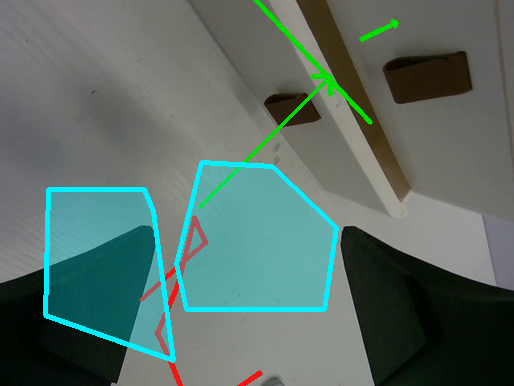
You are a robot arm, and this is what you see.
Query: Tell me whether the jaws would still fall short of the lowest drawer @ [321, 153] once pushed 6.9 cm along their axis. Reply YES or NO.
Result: YES
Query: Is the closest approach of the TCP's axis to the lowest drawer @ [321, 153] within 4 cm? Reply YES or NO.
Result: NO
